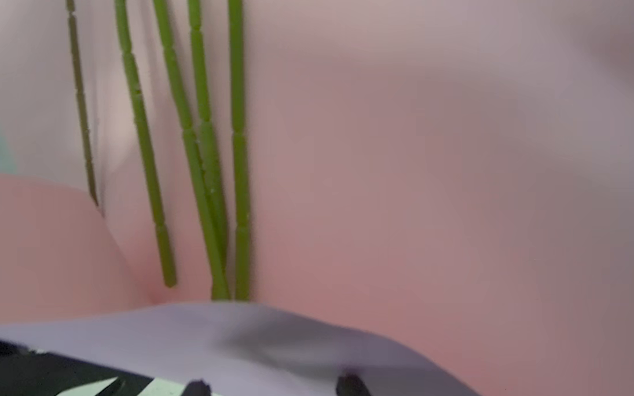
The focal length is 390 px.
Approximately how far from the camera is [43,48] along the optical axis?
225mm

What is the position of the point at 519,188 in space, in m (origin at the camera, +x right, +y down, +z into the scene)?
(0.050, -0.003, 0.106)

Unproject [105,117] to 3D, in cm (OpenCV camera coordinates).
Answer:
(-11.7, -4.2, 20.0)

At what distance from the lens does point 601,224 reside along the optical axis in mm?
99

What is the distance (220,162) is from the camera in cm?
15.9

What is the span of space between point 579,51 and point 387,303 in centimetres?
8.1

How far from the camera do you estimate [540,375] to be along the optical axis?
0.111 metres

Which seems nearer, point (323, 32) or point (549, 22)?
point (549, 22)

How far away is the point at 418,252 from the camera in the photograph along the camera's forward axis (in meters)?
0.122

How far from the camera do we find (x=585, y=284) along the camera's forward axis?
10.3cm

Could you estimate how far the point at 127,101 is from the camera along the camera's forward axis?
0.188 metres

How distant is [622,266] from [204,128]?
136mm

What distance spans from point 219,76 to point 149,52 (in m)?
0.047

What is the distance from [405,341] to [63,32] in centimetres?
23.7

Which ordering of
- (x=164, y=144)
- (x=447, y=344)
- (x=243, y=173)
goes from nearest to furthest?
1. (x=447, y=344)
2. (x=243, y=173)
3. (x=164, y=144)

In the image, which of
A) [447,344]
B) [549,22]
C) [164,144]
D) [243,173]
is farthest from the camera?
[164,144]

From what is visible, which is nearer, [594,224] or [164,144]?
[594,224]

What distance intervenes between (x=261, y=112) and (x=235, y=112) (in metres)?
0.012

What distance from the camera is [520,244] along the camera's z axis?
10.8 centimetres

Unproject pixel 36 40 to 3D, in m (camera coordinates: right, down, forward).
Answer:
(-0.183, -0.096, 0.229)

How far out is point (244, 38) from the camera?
0.143 m

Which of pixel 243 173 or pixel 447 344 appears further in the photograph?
pixel 243 173

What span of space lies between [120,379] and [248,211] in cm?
8.3
